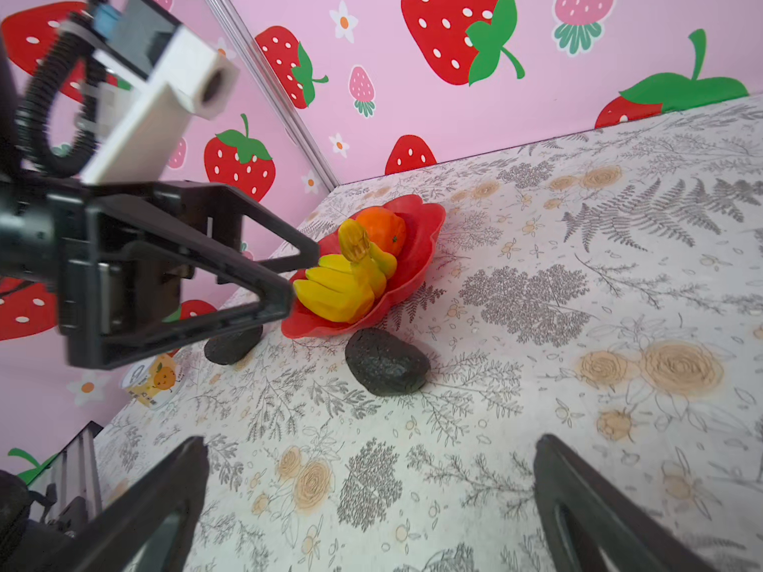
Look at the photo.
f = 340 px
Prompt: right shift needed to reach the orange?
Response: Yes.

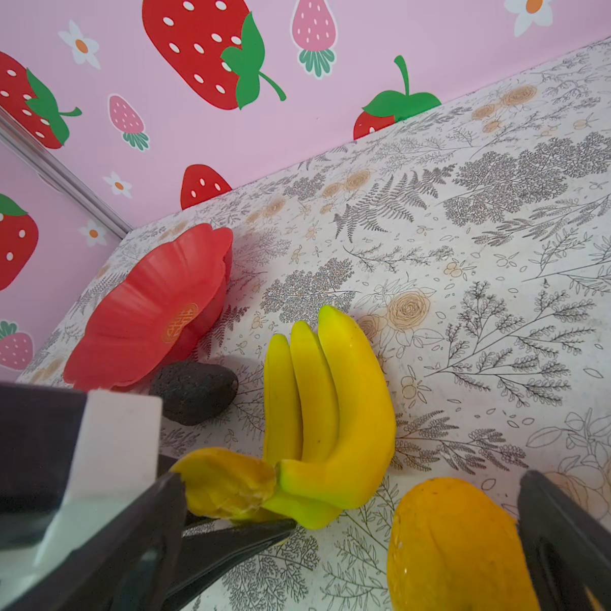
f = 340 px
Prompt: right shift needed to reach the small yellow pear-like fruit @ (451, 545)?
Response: Yes.

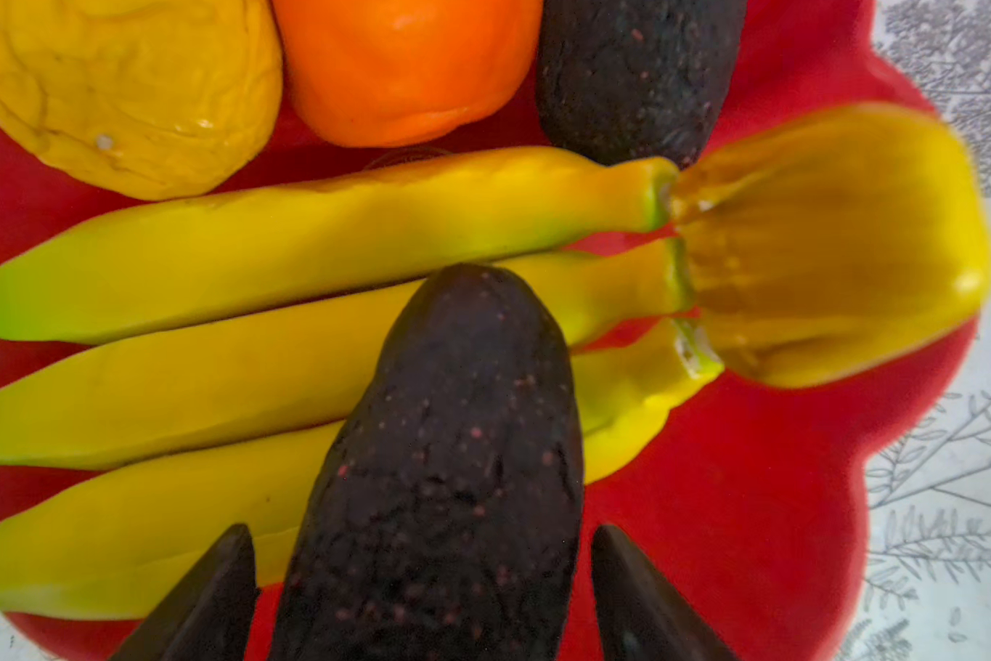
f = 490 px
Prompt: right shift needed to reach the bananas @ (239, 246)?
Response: No.

